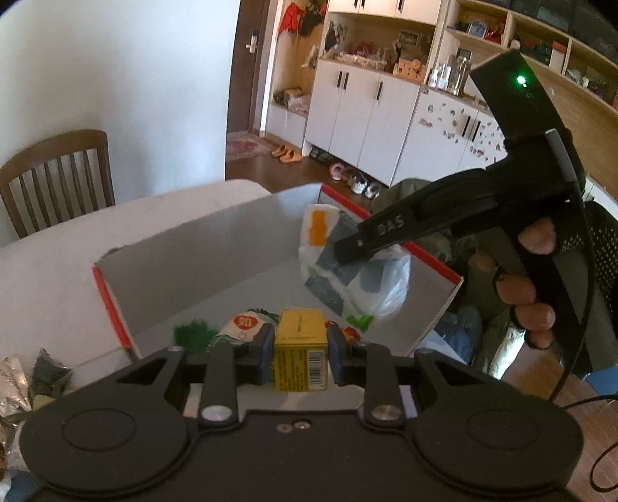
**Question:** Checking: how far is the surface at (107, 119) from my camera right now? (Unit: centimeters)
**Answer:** around 78.7 centimeters

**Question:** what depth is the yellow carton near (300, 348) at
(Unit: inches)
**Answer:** around 4.9 inches

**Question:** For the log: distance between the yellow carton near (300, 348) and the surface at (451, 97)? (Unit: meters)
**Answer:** around 1.863 meters

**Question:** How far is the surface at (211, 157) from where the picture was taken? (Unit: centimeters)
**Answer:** around 121.9 centimeters

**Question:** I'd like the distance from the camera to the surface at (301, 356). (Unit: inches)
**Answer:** around 4.9 inches

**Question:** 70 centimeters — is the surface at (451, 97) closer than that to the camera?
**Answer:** no

